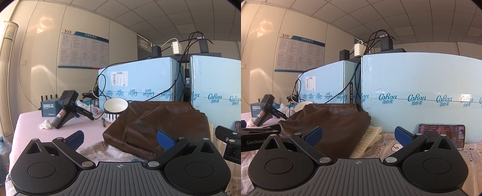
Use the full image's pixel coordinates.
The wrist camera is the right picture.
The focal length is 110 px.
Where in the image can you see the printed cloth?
(385, 149)

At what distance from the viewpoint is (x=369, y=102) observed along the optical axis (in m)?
0.352

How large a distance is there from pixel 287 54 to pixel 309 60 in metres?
0.654

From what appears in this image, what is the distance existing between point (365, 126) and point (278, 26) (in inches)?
122.83

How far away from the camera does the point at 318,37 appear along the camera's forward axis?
2748 millimetres

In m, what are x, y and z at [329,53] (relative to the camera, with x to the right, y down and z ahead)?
(-0.864, -1.435, 3.153)

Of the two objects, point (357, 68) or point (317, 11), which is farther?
point (317, 11)

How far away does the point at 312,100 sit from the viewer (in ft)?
1.955

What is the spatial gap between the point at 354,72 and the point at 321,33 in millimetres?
3216

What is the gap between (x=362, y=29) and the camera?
10.731 feet

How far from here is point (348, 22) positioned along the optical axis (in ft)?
9.335

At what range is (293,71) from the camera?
2.362m

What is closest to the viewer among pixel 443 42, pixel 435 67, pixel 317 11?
pixel 435 67

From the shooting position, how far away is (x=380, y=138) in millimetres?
310

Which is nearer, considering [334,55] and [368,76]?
[368,76]

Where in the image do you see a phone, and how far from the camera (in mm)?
(434, 130), 253 mm

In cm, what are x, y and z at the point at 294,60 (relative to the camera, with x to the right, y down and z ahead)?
(-158.4, -98.9, 233.0)

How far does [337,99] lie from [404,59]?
29.3cm

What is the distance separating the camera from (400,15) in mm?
2146
